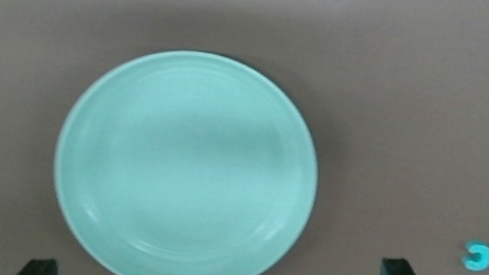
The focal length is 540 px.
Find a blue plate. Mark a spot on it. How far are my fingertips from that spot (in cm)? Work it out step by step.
Where the fingertips would meet: pixel (221, 270), depth ~ 16.4 cm
Blue plate: pixel (187, 156), depth ~ 43.4 cm
Ahead = object depth - fingertip depth = 43.4 - 16.4 = 27.0 cm
Right of the fingertips ~ -4.4 cm
Down from the fingertips ~ 1.1 cm
Straight-line distance = sqrt(ahead**2 + right**2 + down**2) = sqrt(27.0**2 + (-4.4)**2 + 1.1**2) = 27.4 cm
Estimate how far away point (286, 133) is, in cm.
42.6
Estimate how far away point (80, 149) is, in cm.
41.9
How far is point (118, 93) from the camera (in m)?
0.416
